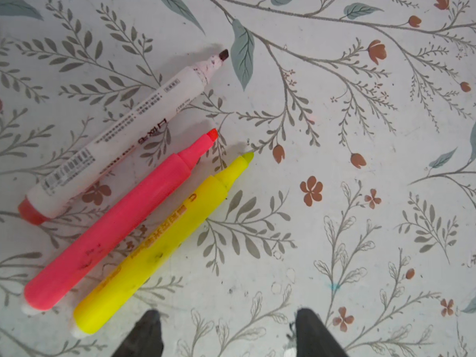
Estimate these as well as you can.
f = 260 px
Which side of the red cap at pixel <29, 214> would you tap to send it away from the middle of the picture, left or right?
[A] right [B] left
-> A
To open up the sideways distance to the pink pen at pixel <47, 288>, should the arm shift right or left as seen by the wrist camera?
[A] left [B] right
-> B
